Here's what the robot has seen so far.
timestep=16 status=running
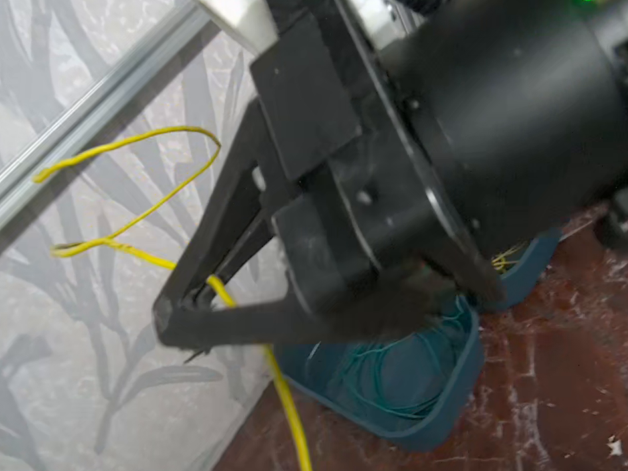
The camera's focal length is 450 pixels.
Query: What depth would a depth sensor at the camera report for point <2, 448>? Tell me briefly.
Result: I'd estimate 0.460 metres.
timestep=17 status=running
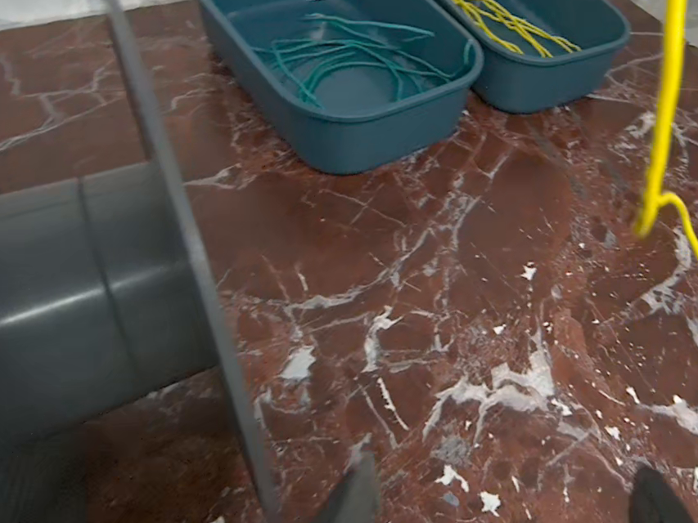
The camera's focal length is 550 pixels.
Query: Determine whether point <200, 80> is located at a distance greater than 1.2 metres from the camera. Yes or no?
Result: No.
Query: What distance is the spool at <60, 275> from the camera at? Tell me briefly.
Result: Maybe 0.206 metres.
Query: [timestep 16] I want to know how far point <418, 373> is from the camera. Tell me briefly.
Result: I'd say 0.506 metres.
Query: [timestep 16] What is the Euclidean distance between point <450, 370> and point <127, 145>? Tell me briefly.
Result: Around 0.430 metres, point to point.
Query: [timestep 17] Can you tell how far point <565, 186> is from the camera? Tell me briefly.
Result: Point <565, 186> sits about 0.418 metres away.
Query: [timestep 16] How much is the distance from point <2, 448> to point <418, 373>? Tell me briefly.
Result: Close to 0.455 metres.
